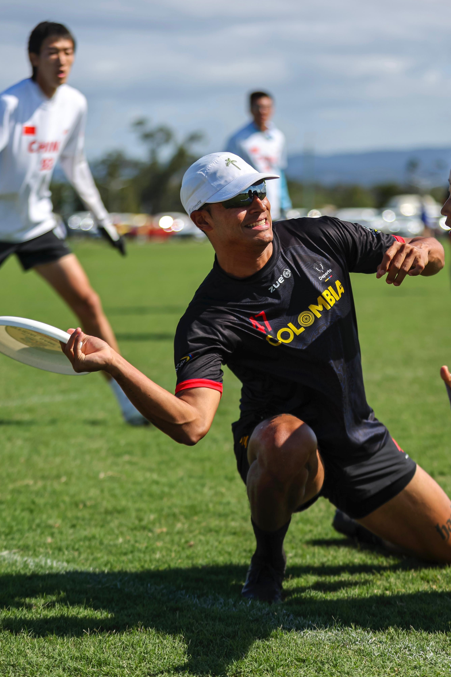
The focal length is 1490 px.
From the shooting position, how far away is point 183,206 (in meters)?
6.21

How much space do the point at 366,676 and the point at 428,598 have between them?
1323 millimetres

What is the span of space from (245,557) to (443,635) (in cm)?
200

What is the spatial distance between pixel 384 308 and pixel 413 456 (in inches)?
726

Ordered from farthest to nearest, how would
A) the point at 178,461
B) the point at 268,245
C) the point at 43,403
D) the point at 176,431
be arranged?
the point at 43,403, the point at 178,461, the point at 268,245, the point at 176,431

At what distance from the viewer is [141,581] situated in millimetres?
6618

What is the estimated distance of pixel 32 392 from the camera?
1469 centimetres

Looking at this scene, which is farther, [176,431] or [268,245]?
[268,245]

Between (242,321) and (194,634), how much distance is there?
1285 millimetres

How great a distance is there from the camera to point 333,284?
21.0 ft

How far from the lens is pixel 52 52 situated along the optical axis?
10.4m

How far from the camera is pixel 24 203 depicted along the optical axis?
11312 mm

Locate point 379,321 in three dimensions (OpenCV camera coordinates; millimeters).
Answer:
(2512, -282, 24260)

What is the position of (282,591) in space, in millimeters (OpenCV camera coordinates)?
(243, 1082, 6374)

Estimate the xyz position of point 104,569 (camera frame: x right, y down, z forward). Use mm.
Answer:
(-558, 1067, 6895)

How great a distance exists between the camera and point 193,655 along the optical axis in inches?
202

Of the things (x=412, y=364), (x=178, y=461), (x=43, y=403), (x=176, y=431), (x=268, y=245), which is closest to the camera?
(x=176, y=431)

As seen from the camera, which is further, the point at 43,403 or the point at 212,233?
the point at 43,403

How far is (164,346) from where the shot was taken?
19752 mm

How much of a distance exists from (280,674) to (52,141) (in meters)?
7.03

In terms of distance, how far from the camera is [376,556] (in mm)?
7225

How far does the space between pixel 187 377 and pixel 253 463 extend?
67 centimetres

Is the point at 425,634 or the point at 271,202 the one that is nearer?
the point at 425,634
